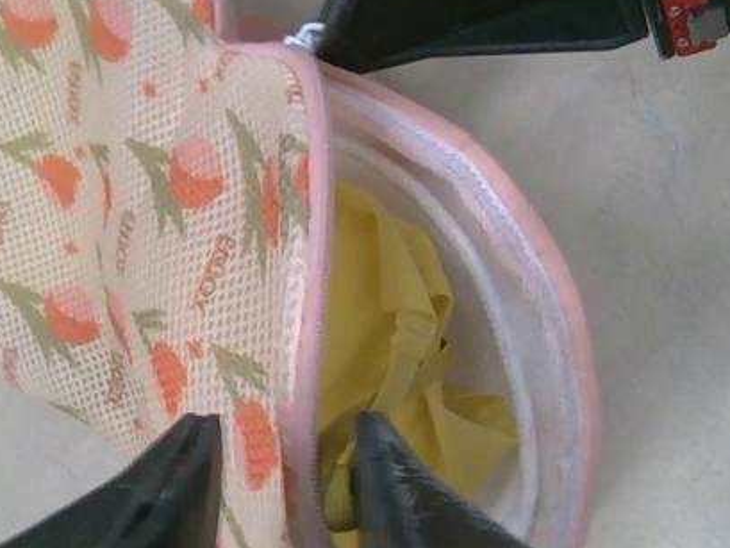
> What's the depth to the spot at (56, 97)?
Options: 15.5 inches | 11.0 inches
11.0 inches
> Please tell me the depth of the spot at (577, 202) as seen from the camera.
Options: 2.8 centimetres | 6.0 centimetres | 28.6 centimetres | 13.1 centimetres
28.6 centimetres
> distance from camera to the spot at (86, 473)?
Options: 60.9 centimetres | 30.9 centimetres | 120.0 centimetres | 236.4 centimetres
30.9 centimetres
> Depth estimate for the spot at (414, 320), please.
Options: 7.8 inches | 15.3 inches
7.8 inches
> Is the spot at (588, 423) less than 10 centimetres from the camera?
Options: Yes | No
No
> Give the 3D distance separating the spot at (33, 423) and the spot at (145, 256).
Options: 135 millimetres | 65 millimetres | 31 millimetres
135 millimetres
